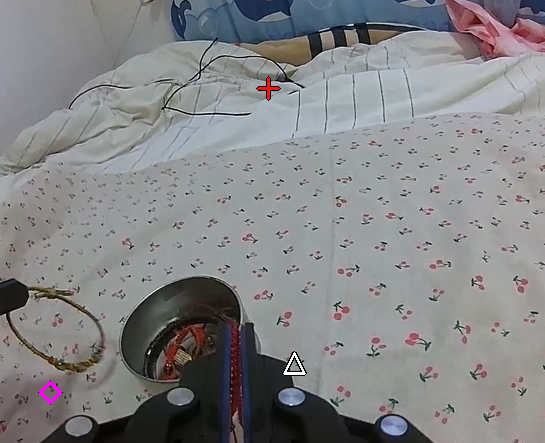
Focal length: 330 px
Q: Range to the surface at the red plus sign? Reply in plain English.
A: The surface at the red plus sign sits about 76.8cm away.
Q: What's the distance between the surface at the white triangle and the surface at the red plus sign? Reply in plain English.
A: My estimate is 70.4cm.
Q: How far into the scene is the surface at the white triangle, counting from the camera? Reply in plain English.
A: It's roughly 21.3cm from the lens.
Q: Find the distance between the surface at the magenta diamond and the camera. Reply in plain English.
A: 22.8cm or so.
